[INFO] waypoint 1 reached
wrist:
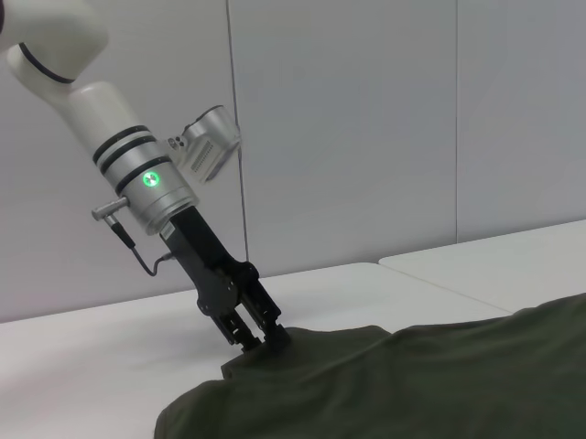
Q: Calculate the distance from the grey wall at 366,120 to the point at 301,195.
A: 16.4 centimetres
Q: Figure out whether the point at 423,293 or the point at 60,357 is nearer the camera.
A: the point at 60,357
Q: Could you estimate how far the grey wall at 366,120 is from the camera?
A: 90.1 centimetres
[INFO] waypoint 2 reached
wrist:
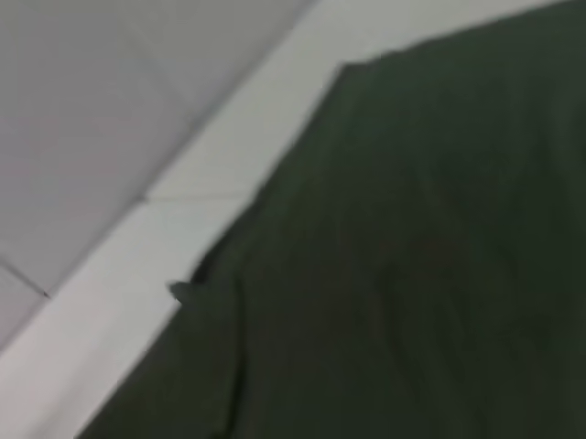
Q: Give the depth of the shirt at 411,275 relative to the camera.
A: 43.3 centimetres
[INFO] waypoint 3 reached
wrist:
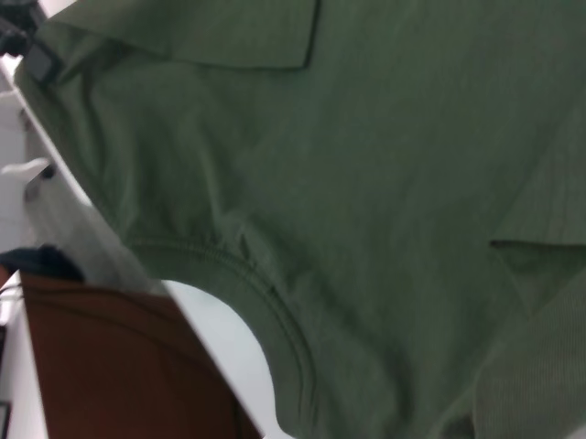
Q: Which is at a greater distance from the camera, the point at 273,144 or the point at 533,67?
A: the point at 273,144
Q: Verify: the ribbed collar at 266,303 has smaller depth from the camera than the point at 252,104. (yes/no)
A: yes
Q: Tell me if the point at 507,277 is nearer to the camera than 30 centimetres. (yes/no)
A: yes
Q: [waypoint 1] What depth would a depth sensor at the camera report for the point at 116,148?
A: 50.6 centimetres
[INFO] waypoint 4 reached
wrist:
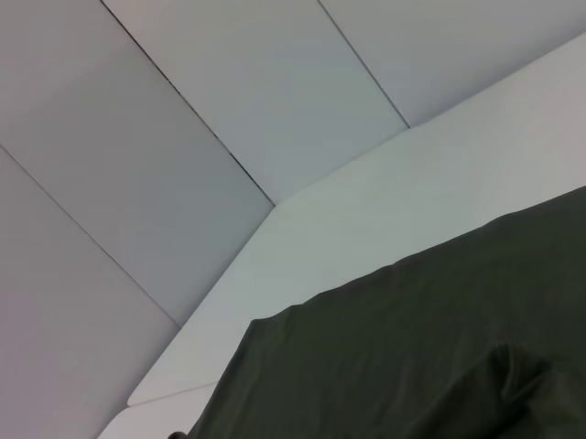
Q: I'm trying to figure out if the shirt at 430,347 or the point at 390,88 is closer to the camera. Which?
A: the shirt at 430,347
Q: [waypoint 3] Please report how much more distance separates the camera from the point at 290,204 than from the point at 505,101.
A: 5.8 centimetres
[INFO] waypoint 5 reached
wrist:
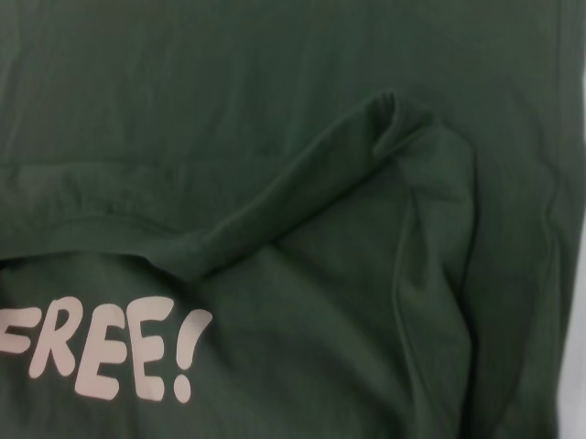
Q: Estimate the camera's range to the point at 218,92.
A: 37.5 centimetres
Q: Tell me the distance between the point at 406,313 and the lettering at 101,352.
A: 18.3 centimetres
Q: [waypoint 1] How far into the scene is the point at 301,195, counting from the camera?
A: 87.5 centimetres
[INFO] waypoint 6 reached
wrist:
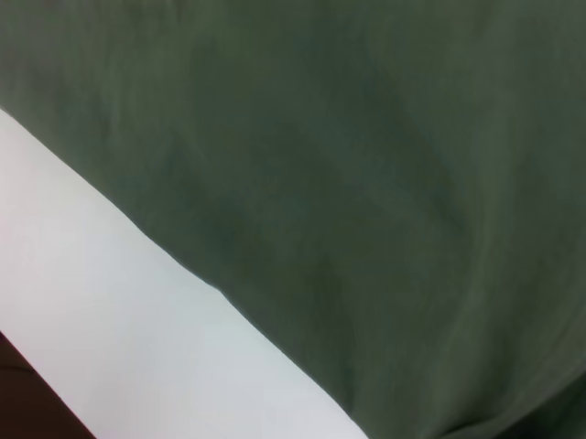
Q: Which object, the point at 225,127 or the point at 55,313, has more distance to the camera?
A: the point at 55,313
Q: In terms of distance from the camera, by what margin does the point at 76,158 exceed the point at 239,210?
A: 6.0 centimetres
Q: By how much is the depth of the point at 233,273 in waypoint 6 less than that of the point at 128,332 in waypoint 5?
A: 6.0 centimetres
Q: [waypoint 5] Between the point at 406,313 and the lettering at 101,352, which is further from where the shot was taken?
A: the lettering at 101,352
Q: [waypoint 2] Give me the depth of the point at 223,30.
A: 108.6 centimetres
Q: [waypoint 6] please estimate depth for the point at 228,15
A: 27.0 centimetres
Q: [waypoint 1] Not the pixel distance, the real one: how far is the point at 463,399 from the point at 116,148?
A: 36.4 centimetres
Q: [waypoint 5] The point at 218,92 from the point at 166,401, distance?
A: 20.0 centimetres
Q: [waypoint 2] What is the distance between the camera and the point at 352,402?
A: 37.8 centimetres
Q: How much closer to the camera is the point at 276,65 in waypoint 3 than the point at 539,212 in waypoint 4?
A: 18.0 centimetres
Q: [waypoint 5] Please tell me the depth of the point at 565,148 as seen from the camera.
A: 26.9 centimetres
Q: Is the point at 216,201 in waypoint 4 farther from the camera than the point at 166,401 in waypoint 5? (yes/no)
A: yes
